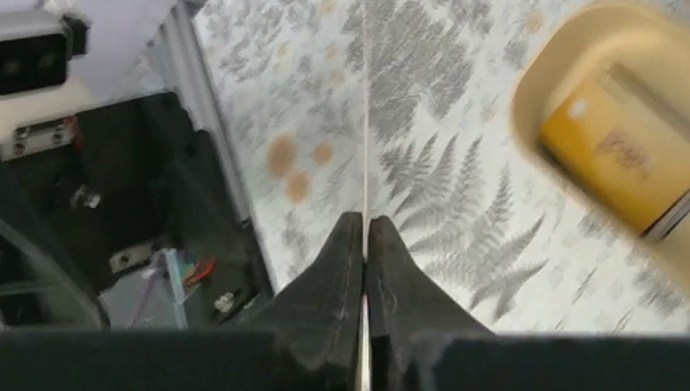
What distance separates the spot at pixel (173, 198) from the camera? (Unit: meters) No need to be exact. 0.37
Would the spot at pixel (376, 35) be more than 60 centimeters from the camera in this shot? no
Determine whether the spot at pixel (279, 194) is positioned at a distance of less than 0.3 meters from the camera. no
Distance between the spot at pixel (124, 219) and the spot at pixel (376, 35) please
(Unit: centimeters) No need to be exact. 25
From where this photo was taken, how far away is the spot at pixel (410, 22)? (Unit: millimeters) 461
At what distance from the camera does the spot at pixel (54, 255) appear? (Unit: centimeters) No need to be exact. 29
